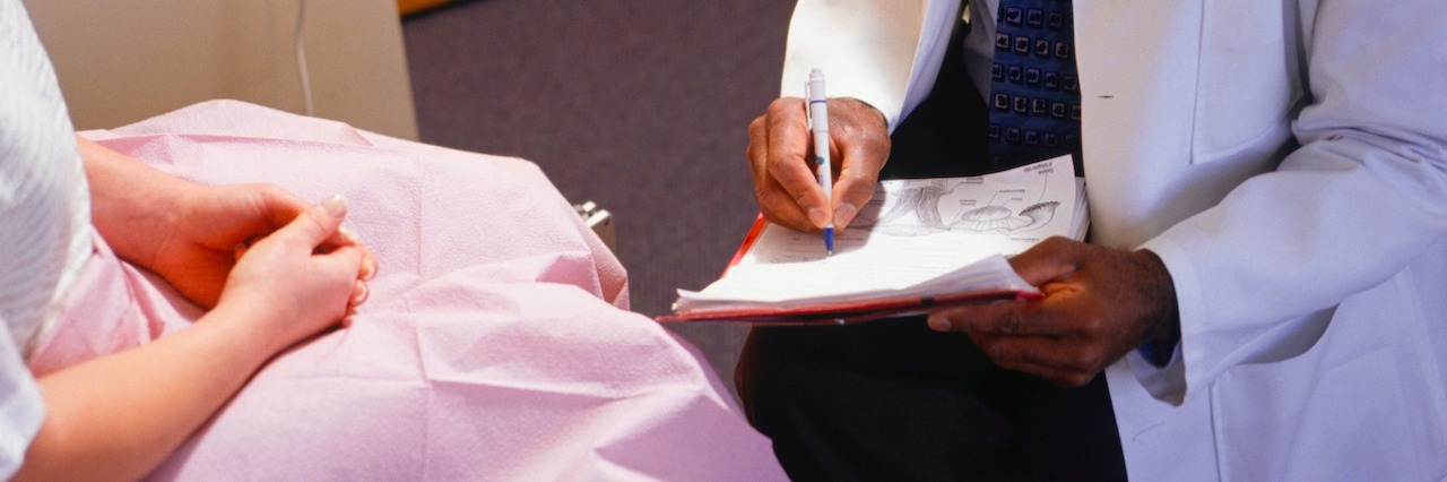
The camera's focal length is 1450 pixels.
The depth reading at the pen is 41.3 inches.
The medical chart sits 39.1 inches from the camera.
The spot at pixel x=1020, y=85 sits 43.6 inches from the camera.
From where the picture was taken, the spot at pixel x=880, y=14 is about 49.3 inches away.
